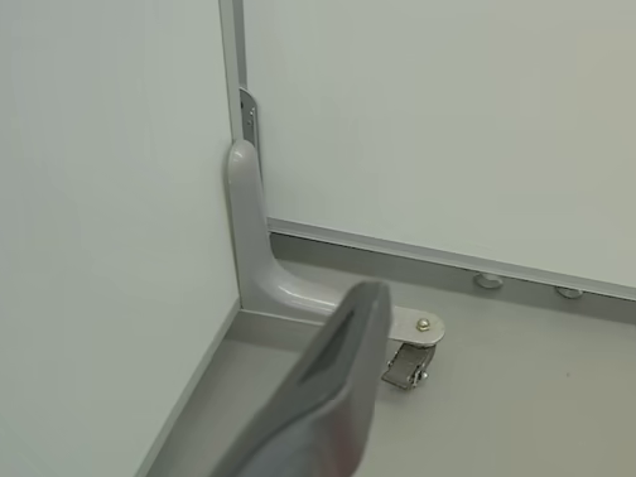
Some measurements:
Q1. Please determine whether the spot at pixel <100, 318> is closer to the camera than the spot at pixel <557, 106>. Reply YES or NO.
A1. YES.

Q2. Looking at this photo, what's the depth of the spot at pixel <340, 133> in inches?
A2. 27 inches.

Q3. What's the distance to the spot at pixel <131, 81> from the camera position in inches?
A3. 16 inches.

Q4. What distance separates the spot at pixel <396, 123> from the camera in inches?
A4. 26 inches.

Q5. How far does the camera sit from the spot at pixel <626, 379> in inches?
A5. 27 inches.

Q6. Checking: how far is the spot at pixel <117, 136> from my camera right now in inches?
A6. 16 inches.

Q7. How long would a straight line from the spot at pixel <131, 81> to the spot at pixel <340, 133> be in inches?
A7. 12 inches.

